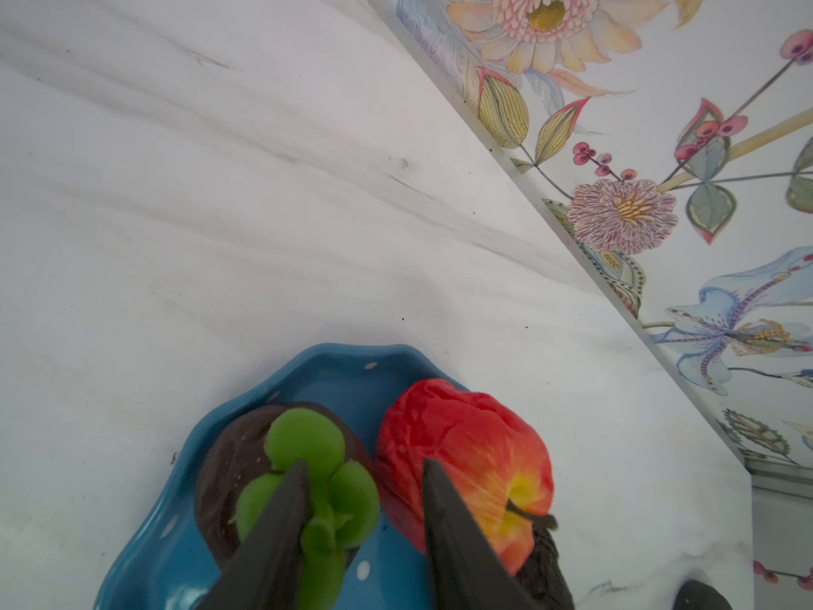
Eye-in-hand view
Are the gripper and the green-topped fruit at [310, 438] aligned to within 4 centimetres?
yep
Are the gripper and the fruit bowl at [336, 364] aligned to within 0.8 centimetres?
nope
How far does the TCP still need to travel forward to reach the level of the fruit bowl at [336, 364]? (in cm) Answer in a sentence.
Only counting the approach direction, the fruit bowl at [336, 364] is forward of the fingertip plane by 6.5 centimetres.
